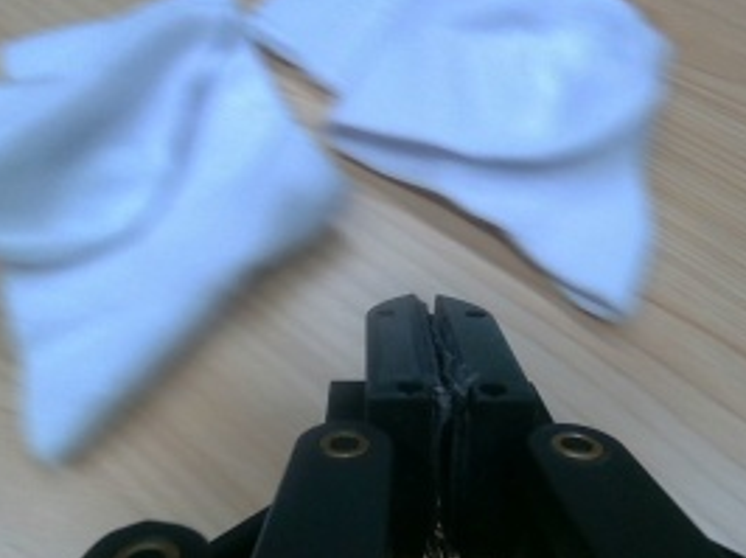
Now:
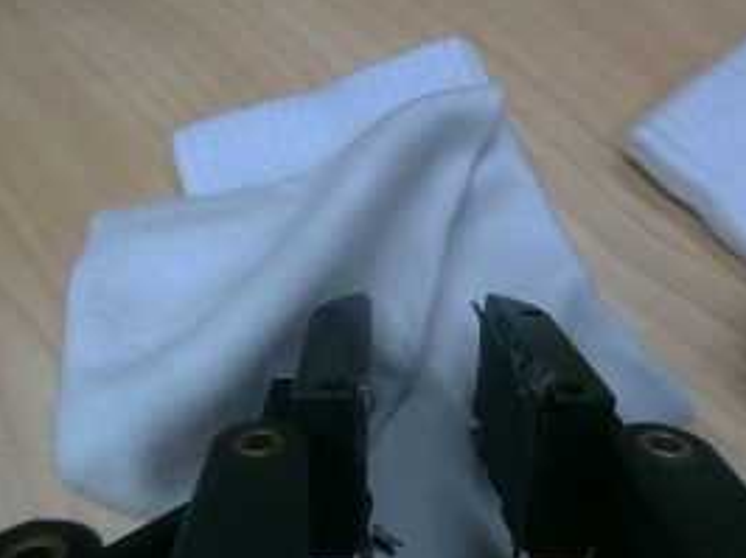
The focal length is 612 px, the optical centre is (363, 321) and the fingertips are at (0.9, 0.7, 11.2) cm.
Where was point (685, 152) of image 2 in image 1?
[282, 28]
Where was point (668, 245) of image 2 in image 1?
[291, 94]
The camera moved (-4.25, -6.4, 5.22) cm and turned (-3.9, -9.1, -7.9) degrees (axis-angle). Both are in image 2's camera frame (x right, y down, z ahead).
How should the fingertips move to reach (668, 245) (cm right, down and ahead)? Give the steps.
Same point in image 1: (291, 94)
Lens distortion: small
Corrected for the turn = (291, 94) rotated by (3.9, 9.1, 7.9) degrees = (423, 45)
Shift in x = 423 - 668 = -245 px
Pixels from centre = 423 - 363 = 60 px
Depth = (focal length · move right - pixels from centre · move ahead) / shift = (612 · (-4.25) - 60 · 5.22) / (-245) = (-2601 - 313.2) / (-245) = -2914.2 / (-245) = 11.9 cm
Right of the camera = (x - centre x) · depth / focal length = (668 - 363) · 11.9 / 612 = 5.9 cm
Down from the camera = (y - centre y) · depth / focal length = (245 - 321) · 11.9 / 612 = -1.5 cm
Offset = (right, down, depth) - fingertips = (5.9, -1.5, 11.9) - (0.9, 0.7, 11.2) = (5.0, -2.2, 0.7) cm
Between the fingers? no
